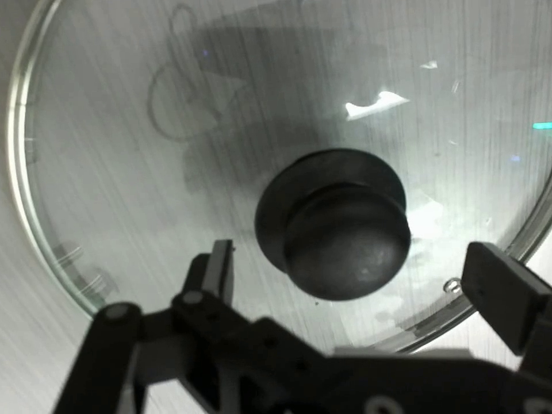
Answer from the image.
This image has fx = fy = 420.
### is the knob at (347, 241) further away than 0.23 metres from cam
no

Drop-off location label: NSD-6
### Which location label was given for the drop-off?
NSD-6

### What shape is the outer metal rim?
Round, like a circle

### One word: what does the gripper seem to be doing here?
Grasping

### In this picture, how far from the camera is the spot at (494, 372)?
around 0.094 metres

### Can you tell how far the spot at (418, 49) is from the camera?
around 0.183 metres

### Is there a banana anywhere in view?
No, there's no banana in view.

